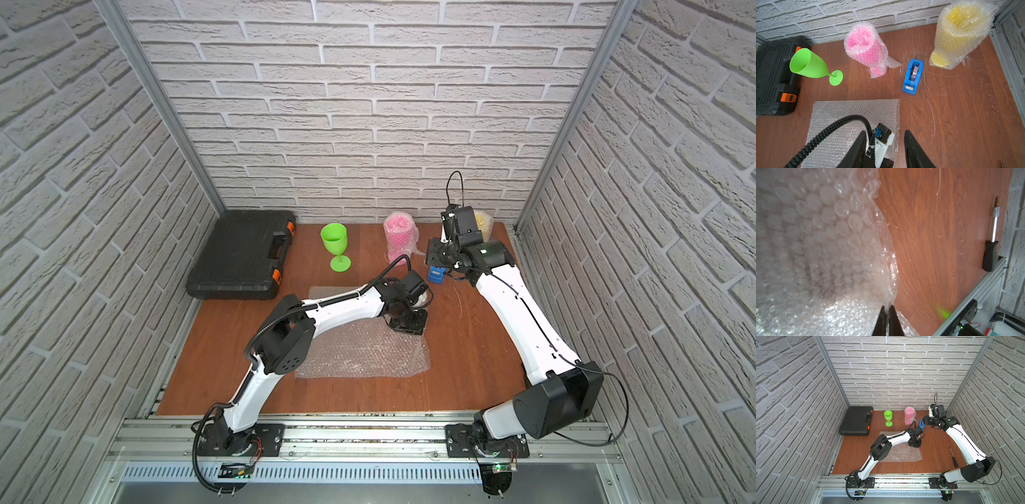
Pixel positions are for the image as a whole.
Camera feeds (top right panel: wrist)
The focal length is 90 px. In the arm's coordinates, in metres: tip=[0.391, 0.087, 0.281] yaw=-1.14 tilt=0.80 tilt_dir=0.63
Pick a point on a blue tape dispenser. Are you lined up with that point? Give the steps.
Blue tape dispenser: at (912, 77)
Going straight down, the gripper lands at: (901, 121)
Error right in the image ≈ 0.049 m
Error up in the image ≈ 0.139 m
Image right, in the arm's axes = (cos(yaw), sin(yaw)) = (cos(-1.14), sin(-1.14)) = (0.418, -0.909)
Image up, in the arm's axes = (-sin(yaw), cos(yaw)) = (0.909, 0.418)
Move = error right × image right + error up × image up = 0.049 × (0.418, -0.909) + 0.139 × (0.909, 0.418) = (0.147, 0.014) m
New position = tip + move = (0.391, 0.087) + (0.147, 0.014) = (0.538, 0.101) m
Length of the move = √(0.147² + 0.014²) = 0.148 m
Lined up (within 0.02 m)? 0.148 ≥ 0.02, so no
